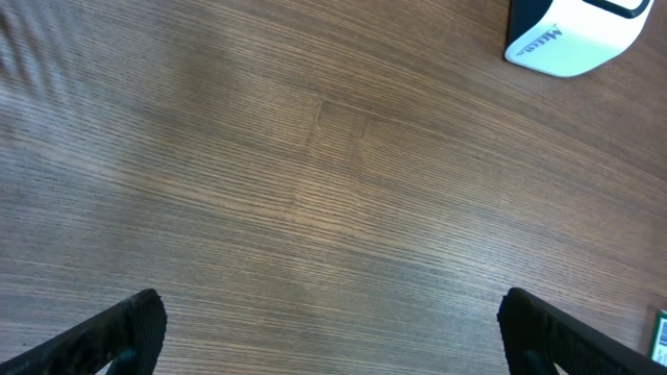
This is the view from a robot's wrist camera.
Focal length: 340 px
The surface at (438, 254) or the surface at (169, 311): which one is nearer the camera? -> The surface at (169, 311).
What's the z-distance of the surface at (246, 330) from the camera in cm? -> Close to 23.3 cm.
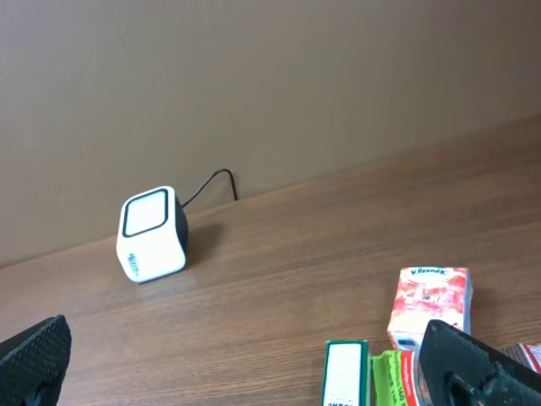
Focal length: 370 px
The surface at (540, 343) or the surface at (303, 240): which one is nearer the camera? -> The surface at (540, 343).
What's the z-distance of the surface at (78, 340) from the camera in cm? -> Close to 42.9 cm.
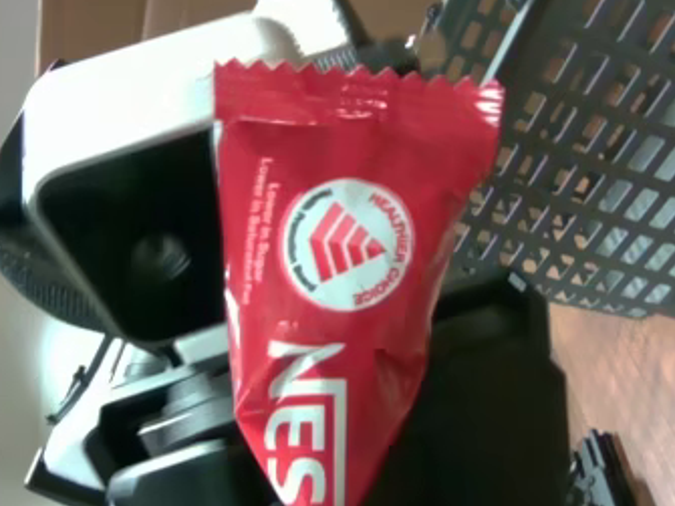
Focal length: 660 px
What's the z-distance of the surface at (279, 89) from the camera in cm? -> Close to 7.7 cm.
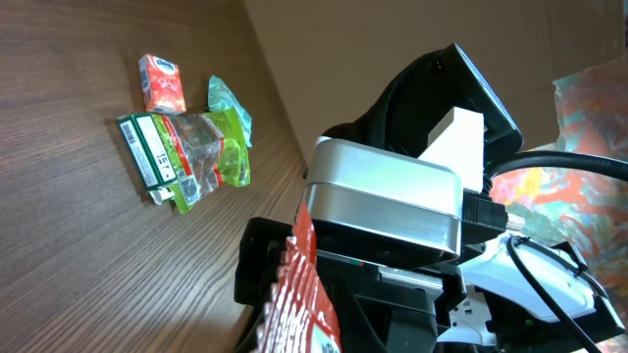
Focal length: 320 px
What's the z-distance of the surface at (362, 239) from the camera in cm? -> Close to 9.7 cm.
